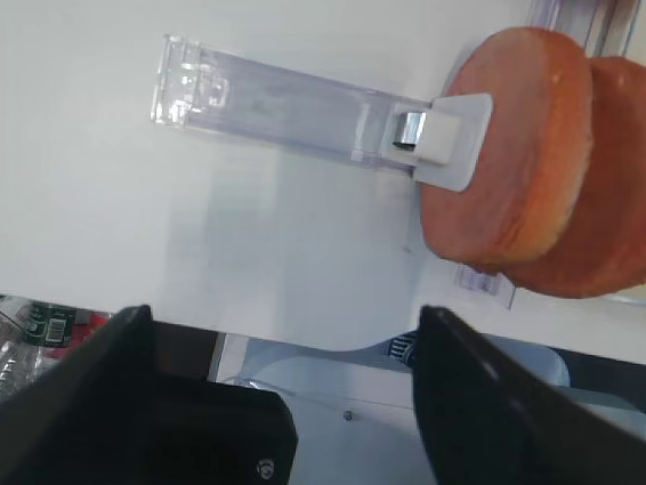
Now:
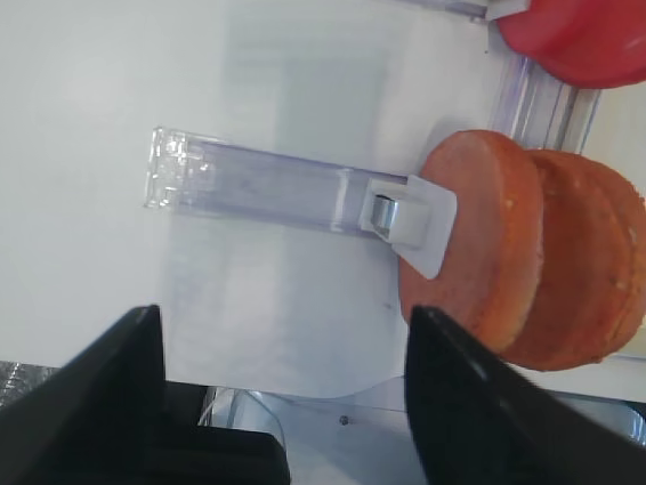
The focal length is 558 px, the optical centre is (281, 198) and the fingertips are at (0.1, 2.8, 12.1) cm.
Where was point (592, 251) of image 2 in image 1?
[639, 153]
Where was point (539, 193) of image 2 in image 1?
[588, 72]
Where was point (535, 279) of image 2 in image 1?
[584, 163]
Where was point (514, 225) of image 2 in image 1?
[561, 101]
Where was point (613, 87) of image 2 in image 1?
out of view
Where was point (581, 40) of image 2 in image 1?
out of view
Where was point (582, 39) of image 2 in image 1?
out of view
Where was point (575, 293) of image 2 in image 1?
[620, 201]
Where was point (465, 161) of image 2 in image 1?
[501, 58]
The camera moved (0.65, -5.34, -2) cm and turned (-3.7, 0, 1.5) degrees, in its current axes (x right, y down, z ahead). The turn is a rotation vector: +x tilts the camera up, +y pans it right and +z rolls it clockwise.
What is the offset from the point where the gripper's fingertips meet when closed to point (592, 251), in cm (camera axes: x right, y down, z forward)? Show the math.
In image 1: (639, 153)
Lens distortion: small
Without the rotation = (639, 153) rotated by (3.7, 0, -1.5) degrees = (640, 107)
Parallax in y = 107 - 251 = -144 px
Pixels from centre = 107 - 198 = -91 px
Depth = (focal length * move down - pixels from centre * move ahead) / parallax = (558 * (-5.34) - (-91) * (-2)) / (-144) = (-2979.72 - 182) / (-144) = -3161.72 / (-144) = 22.0 cm
Right of the camera = (x - centre x) * depth / focal length = (592 - 281) * 22.0 / 558 = 12.3 cm
Down from the camera = (y - centre y) * depth / focal length = (251 - 198) * 22.0 / 558 = 2.1 cm
Offset = (right, down, depth) - fingertips = (12.3, 2.1, 22.0) - (0.1, 2.8, 12.1) = (12.2, -0.7, 9.9) cm
Between the fingers? no
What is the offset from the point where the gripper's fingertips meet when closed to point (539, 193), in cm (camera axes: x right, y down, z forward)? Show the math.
In image 1: (588, 72)
Lens distortion: small
Without the rotation = (588, 72) rotated by (3.7, 0, -1.5) degrees = (589, 25)
Parallax in y = 25 - 193 = -168 px
Pixels from centre = 25 - 198 = -173 px
Depth = (focal length * move down - pixels from centre * move ahead) / parallax = (558 * (-5.34) - (-173) * (-2)) / (-168) = (-2979.72 - 346) / (-168) = -3325.72 / (-168) = 19.8 cm
Right of the camera = (x - centre x) * depth / focal length = (539 - 281) * 19.8 / 558 = 9.2 cm
Down from the camera = (y - centre y) * depth / focal length = (193 - 198) * 19.8 / 558 = -0.2 cm
Offset = (right, down, depth) - fingertips = (9.2, -0.2, 19.8) - (0.1, 2.8, 12.1) = (9.1, -3.0, 7.7) cm
Between the fingers? no
